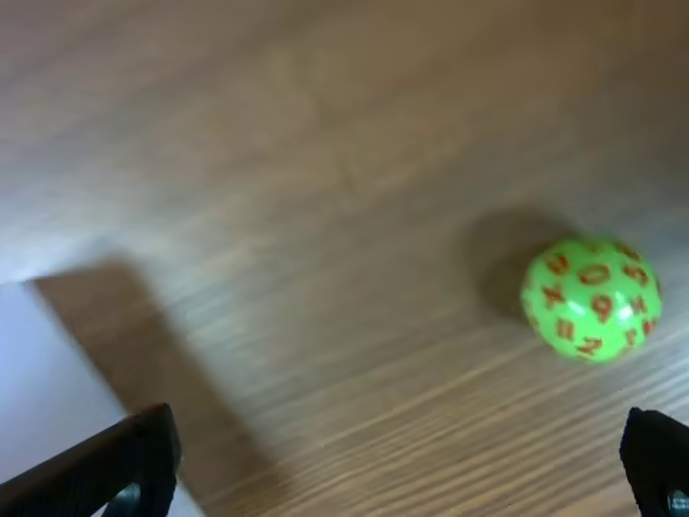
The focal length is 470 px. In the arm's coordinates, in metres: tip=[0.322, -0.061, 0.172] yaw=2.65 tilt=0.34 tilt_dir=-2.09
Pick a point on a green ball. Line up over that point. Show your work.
Green ball: pixel (590, 292)
Going straight down, the gripper lands at: (410, 289)
Offset right in the picture ≈ 0.083 m
Offset up in the picture ≈ 0.007 m
Picture right, in the arm's axes = (cos(yaw), sin(yaw)) = (cos(2.65), sin(2.65)) = (-0.882, 0.472)
Picture up, in the arm's axes = (-sin(yaw), cos(yaw)) = (-0.472, -0.882)
Move = offset right · picture right + offset up · picture up = 0.083 · (-0.882, 0.472) + 0.007 · (-0.472, -0.882) = (-0.077, 0.033) m
New position = tip + move = (0.322, -0.061) + (-0.077, 0.033) = (0.245, -0.028) m
Length of the move = √((-0.077)² + 0.033²) = 0.084 m
Lined up before moving (within 0.02 m)? 0.084 ≥ 0.02, so no
